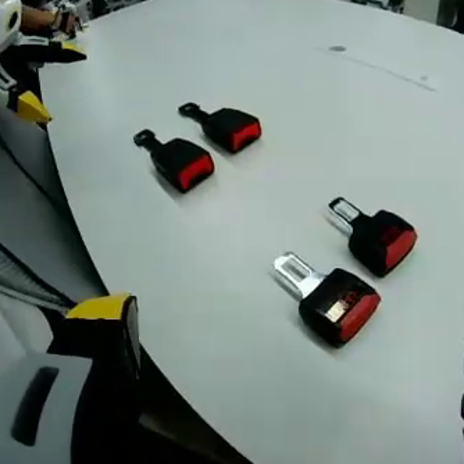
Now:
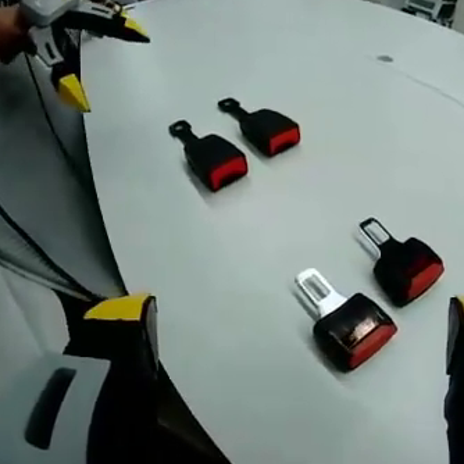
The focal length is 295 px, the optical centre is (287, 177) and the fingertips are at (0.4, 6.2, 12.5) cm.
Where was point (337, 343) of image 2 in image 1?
[324, 320]
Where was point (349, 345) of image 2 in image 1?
[336, 319]
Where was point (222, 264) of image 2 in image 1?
[200, 260]
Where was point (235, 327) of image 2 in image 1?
[221, 318]
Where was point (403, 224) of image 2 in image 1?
[371, 201]
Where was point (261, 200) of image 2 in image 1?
[231, 195]
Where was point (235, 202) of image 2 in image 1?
[205, 199]
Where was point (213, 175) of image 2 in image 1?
[181, 177]
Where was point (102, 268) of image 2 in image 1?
[84, 279]
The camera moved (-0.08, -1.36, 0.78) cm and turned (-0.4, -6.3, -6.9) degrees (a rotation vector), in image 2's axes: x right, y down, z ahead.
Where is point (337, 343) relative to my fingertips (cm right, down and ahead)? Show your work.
Same point in image 1: (324, 320)
Lens distortion: too large to triangulate
Depth ≈ 18.5 cm
Right of the camera ≈ 3.6 cm
Down from the camera ≈ 12.0 cm
From the fingertips = (right, down, depth) - fingertips = (3.6, 12.0, 18.5) - (0.4, 6.2, 12.5) = (3.2, 5.8, 6.0) cm
Between the fingers? no
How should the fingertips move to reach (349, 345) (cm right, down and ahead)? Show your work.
Same point in image 1: (336, 319)
Lens distortion: too large to triangulate
Depth ≈ 18.1 cm
Right of the camera ≈ 4.4 cm
Down from the camera ≈ 11.9 cm
From the fingertips = (right, down, depth) - fingertips = (4.4, 11.9, 18.1) - (0.4, 6.2, 12.5) = (4.0, 5.7, 5.6) cm
Between the fingers? no
